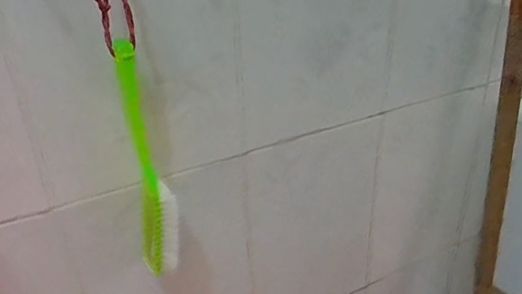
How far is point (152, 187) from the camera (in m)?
0.406
